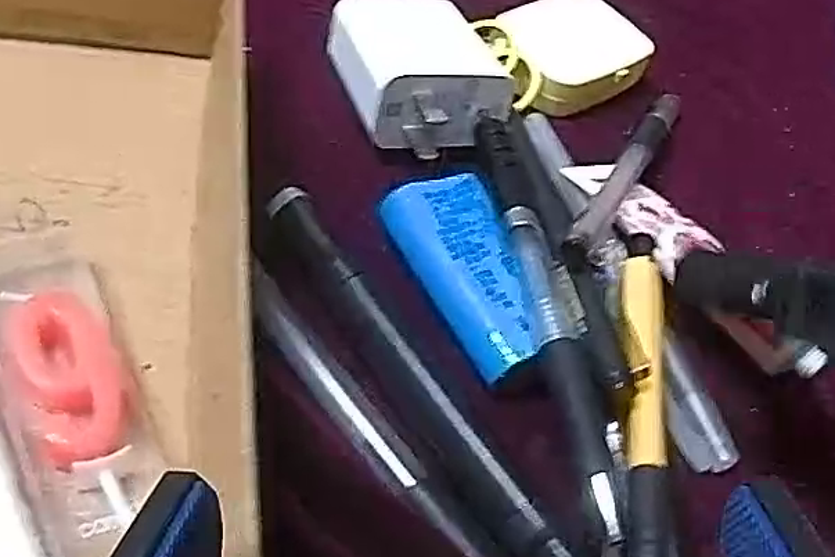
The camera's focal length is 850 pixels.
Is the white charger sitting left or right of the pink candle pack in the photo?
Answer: right
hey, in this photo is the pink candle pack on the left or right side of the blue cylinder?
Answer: left
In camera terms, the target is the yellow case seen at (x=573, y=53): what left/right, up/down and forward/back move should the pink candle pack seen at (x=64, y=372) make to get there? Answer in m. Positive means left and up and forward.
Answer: [-0.13, +0.10, +0.15]
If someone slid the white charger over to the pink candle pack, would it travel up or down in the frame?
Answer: down
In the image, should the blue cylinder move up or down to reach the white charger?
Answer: up
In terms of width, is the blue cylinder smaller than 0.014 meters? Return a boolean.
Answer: False
